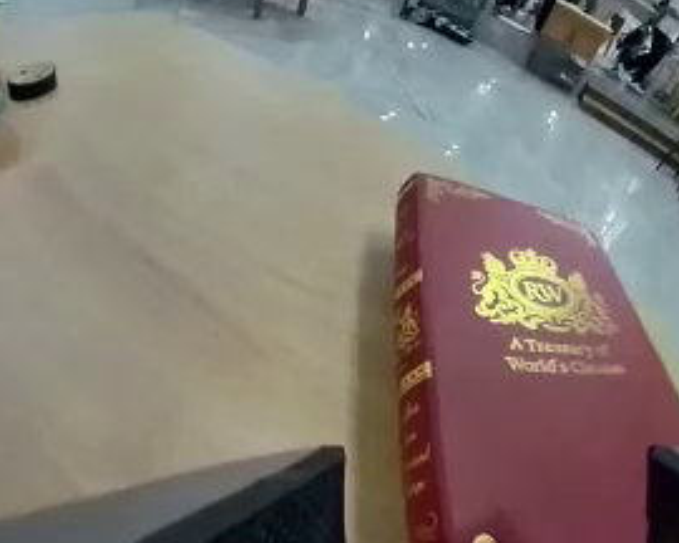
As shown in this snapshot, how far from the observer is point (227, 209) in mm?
303

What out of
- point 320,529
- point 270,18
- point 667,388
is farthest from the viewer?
point 270,18

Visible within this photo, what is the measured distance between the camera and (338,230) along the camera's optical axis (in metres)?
0.31

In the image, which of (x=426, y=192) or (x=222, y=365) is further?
(x=222, y=365)

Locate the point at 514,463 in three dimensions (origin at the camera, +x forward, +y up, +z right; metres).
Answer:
(0.138, -0.083, 0.068)

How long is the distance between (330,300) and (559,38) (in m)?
3.88

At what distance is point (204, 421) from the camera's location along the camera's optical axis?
0.20 metres

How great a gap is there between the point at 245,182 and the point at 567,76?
3861 millimetres

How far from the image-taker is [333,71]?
5.835ft

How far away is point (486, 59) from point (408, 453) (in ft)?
11.60

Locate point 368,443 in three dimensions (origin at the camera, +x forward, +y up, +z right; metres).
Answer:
(0.200, -0.093, 0.011)

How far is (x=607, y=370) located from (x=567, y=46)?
3.89 meters

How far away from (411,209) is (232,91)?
33.8 cm

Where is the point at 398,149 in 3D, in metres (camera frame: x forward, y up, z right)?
(0.414, 0.136, 0.060)

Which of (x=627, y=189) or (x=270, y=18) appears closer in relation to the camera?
(x=627, y=189)

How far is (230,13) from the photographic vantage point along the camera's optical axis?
210.0cm

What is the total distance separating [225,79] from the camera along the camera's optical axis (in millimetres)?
447

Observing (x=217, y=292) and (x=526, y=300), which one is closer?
(x=526, y=300)

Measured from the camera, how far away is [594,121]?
258.3 cm

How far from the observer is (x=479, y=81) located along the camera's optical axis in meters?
2.31

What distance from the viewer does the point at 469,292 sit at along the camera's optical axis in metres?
0.19

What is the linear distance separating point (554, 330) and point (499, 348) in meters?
0.04

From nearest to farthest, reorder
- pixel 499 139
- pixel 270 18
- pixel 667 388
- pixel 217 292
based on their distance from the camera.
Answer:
pixel 667 388 → pixel 217 292 → pixel 499 139 → pixel 270 18
